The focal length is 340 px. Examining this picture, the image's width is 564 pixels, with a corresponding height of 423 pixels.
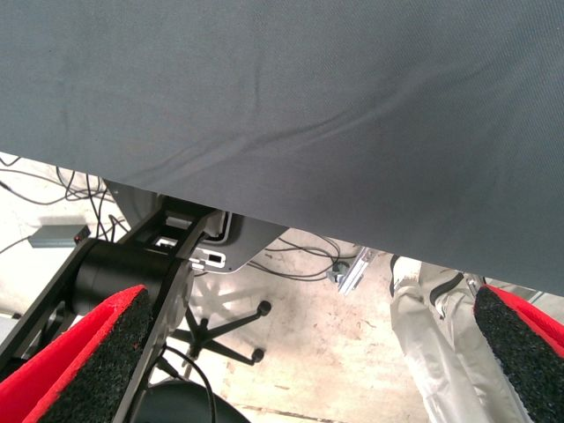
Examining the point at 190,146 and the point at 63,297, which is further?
the point at 63,297

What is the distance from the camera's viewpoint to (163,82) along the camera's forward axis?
19.9 centimetres

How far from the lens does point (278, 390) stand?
2.199 metres

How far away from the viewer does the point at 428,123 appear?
0.653 feet

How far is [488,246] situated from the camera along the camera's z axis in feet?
0.798

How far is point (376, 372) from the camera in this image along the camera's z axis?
1995 mm

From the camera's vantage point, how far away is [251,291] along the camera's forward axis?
1.694m

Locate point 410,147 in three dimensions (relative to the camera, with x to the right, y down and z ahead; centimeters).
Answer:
(7.8, -4.3, 20.8)

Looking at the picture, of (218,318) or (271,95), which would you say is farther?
(218,318)

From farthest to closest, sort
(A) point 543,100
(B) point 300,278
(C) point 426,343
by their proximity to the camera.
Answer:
1. (B) point 300,278
2. (C) point 426,343
3. (A) point 543,100

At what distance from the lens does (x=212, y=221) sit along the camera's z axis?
0.957m

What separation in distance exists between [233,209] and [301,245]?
126.3 centimetres

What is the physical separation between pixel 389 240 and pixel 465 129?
90 millimetres

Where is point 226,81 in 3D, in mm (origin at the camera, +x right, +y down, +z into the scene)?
(-33, -79, 195)

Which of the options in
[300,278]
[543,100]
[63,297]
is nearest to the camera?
[543,100]

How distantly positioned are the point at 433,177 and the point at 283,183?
97 millimetres

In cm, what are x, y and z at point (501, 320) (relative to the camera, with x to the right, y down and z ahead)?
(5.5, 2.6, 8.5)

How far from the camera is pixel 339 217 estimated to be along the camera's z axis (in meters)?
0.243

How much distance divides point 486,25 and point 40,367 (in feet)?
0.726

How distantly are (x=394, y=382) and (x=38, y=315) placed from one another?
2.085m

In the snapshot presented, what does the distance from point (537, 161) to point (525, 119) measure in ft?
0.100

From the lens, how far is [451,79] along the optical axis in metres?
0.185
